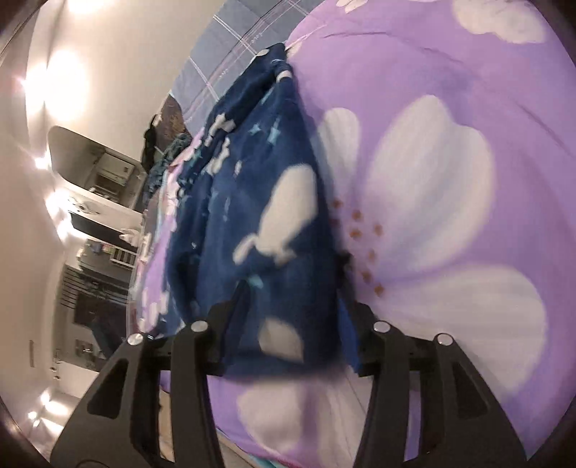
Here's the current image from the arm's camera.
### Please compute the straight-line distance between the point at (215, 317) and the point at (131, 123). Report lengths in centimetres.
Roughly 205.0 centimeters

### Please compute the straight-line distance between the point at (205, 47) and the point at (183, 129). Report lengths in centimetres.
Roughly 56.8 centimeters

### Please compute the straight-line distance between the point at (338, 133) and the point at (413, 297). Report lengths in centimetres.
Roughly 11.3 centimeters

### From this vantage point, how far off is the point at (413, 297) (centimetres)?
Roughly 8.1 centimeters

